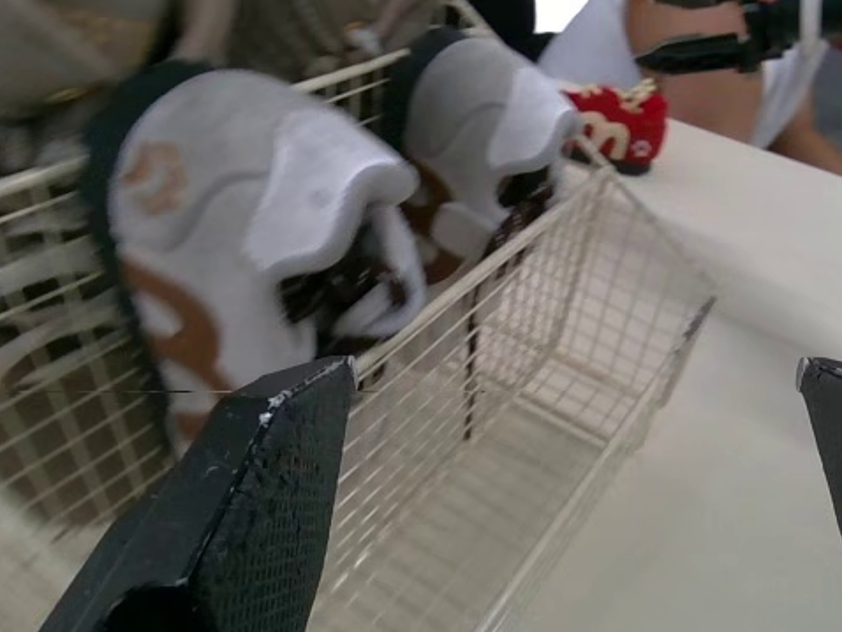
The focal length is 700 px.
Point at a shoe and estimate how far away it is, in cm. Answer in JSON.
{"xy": [249, 226], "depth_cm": 15.6}
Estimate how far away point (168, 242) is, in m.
0.159
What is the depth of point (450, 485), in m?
0.340
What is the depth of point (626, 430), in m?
0.284
